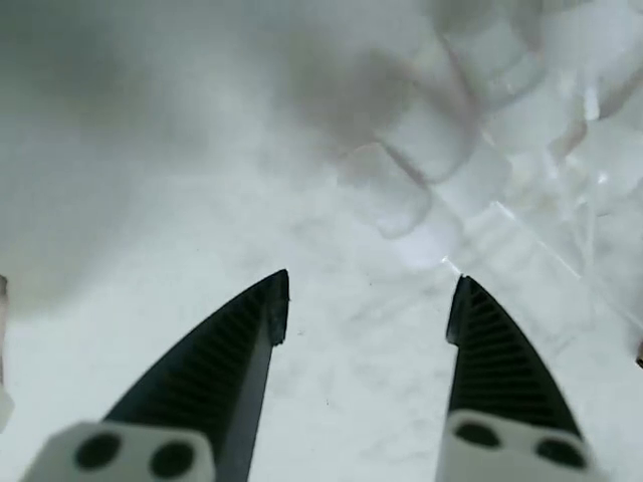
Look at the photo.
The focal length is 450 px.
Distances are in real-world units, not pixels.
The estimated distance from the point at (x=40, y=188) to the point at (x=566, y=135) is 7.3 inches.
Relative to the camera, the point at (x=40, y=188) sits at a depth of 5.7 inches.
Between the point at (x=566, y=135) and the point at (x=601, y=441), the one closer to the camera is the point at (x=566, y=135).
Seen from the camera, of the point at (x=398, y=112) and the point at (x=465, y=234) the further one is the point at (x=465, y=234).
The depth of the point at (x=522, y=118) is 6.5 inches.
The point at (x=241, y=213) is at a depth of 6.2 inches.
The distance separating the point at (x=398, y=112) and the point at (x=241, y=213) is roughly 2.5 inches.
